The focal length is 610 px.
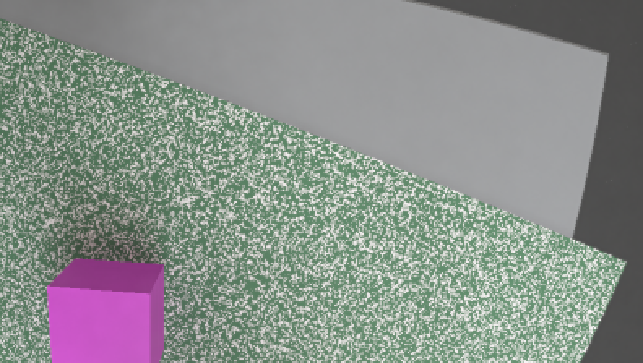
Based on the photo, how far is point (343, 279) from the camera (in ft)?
1.199

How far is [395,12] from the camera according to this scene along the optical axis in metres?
0.347

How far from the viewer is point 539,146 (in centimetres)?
37.0

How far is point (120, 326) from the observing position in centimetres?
29.8

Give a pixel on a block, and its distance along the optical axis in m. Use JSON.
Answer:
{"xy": [107, 323], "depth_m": 0.296}

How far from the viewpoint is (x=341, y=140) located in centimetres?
35.4
